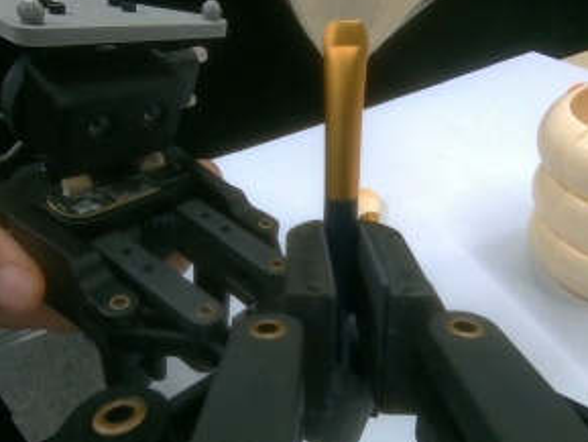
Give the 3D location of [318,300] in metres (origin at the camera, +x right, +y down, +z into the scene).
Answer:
(0.004, 0.013, 0.072)

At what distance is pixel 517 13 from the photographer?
1.921 feet

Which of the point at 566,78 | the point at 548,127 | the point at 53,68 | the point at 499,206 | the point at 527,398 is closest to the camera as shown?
the point at 527,398

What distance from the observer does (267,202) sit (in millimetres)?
399

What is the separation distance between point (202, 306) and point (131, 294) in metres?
0.02

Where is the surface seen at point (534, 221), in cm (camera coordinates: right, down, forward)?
(14.5, 0.0, 26.4)

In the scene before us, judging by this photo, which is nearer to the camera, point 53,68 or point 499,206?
point 53,68

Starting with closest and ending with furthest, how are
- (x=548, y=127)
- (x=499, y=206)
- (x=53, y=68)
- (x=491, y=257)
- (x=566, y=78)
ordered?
(x=53, y=68)
(x=548, y=127)
(x=491, y=257)
(x=499, y=206)
(x=566, y=78)

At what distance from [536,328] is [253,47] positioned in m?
0.40

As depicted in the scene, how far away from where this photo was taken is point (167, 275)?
0.14m

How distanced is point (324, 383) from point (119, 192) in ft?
0.36

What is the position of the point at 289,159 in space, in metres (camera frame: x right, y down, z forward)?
(-0.004, -0.061, 0.449)

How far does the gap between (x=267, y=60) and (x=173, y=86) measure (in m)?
0.37

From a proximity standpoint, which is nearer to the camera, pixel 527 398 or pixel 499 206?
pixel 527 398

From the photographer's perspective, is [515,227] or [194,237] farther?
[515,227]

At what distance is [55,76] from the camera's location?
137 millimetres

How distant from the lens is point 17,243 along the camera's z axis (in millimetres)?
142

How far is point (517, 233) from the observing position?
0.30m

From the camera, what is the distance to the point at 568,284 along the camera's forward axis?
24.5 cm

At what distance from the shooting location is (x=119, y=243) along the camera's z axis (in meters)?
0.14

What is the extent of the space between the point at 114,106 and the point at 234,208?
54mm

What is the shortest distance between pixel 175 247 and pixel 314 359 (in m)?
0.10

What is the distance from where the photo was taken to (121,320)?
120 mm
